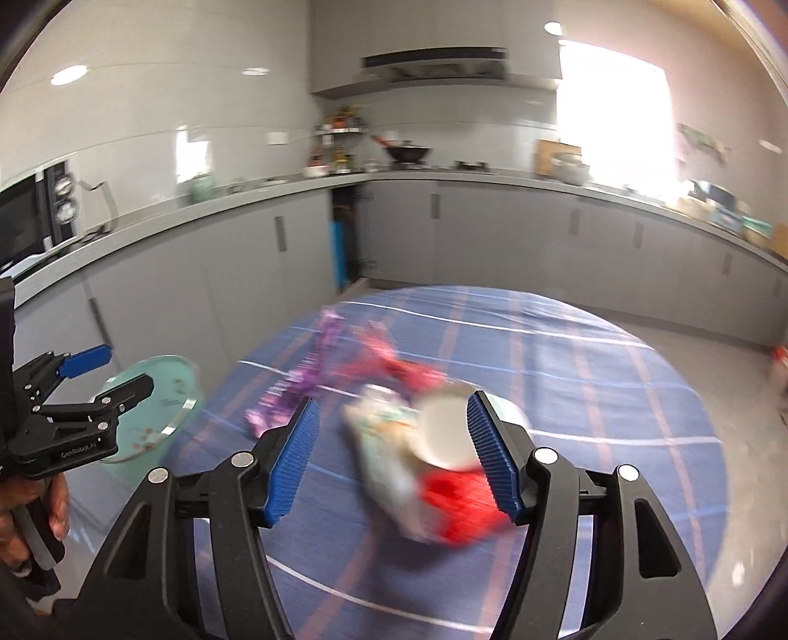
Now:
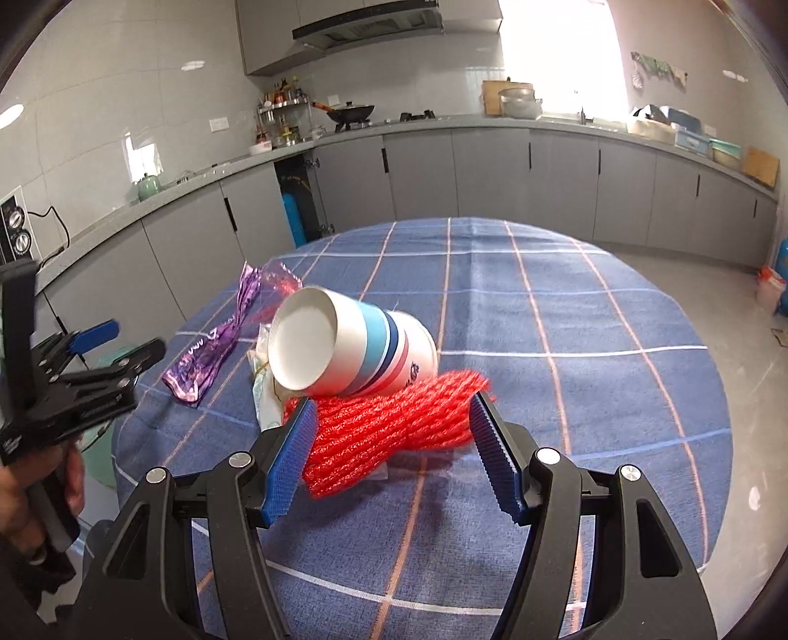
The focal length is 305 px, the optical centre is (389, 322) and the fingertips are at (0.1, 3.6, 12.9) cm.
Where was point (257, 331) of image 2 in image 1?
[341, 383]
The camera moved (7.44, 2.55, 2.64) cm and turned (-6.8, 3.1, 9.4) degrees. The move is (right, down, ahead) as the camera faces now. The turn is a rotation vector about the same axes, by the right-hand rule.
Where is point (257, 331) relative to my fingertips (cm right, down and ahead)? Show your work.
Same point in image 1: (341, 383)
Lens distortion: too large to triangulate
Depth by eye ≈ 30.5 cm
Right of the camera ≈ -14.2 cm
Down from the camera ≈ 0.9 cm
Offset = (right, down, depth) - fingertips = (-14.2, 0.9, 30.5) - (0.1, 3.6, 12.9) = (-14.3, -2.7, 17.6) cm
Would the fingertips close on that exact spot? no
